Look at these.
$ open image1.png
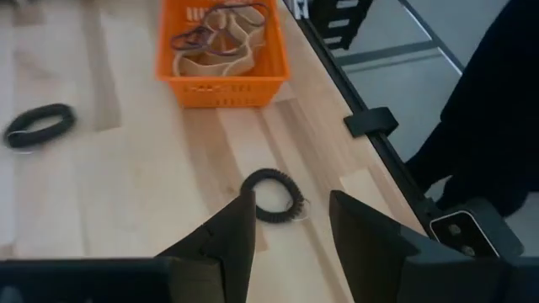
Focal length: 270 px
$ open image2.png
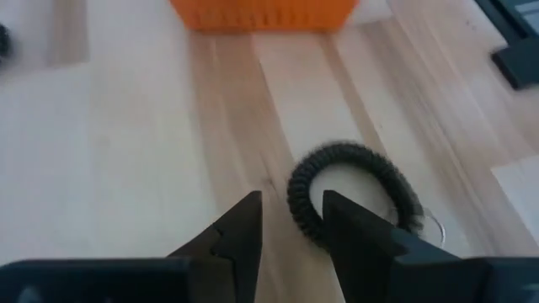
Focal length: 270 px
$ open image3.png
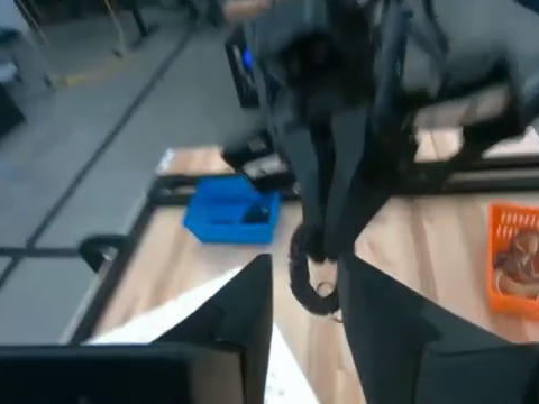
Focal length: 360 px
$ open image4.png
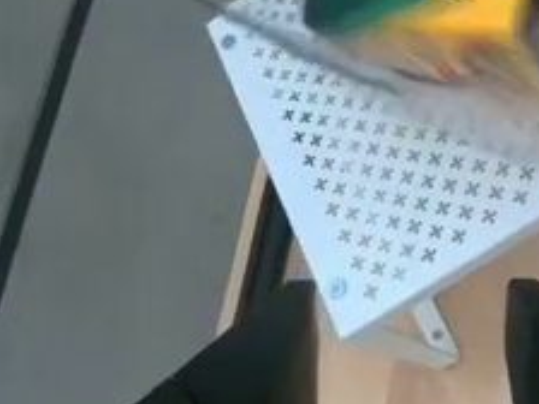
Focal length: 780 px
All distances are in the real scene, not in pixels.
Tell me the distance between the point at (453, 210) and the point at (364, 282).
2.1 inches
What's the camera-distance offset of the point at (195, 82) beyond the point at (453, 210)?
63.5 inches
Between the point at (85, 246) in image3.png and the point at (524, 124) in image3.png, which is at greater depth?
the point at (85, 246) in image3.png
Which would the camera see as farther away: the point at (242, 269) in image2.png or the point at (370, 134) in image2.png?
the point at (370, 134) in image2.png
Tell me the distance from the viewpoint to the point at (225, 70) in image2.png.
5.9 inches
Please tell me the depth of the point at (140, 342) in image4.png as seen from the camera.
70.5 inches
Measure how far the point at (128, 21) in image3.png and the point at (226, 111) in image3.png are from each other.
127.4 inches
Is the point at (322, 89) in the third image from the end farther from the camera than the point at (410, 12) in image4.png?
no
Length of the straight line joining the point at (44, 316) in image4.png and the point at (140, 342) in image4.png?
13.0 inches
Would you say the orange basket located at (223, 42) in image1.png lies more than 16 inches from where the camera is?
no
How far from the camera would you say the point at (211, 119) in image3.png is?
110.6 inches
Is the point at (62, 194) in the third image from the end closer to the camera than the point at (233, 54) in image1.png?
yes
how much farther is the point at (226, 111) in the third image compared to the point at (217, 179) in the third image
85.9 inches
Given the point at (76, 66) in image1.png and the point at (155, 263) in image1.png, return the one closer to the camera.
the point at (155, 263) in image1.png
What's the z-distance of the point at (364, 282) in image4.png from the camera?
14.3 inches
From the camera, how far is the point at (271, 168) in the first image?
10.1 inches
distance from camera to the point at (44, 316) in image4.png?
78.2 inches
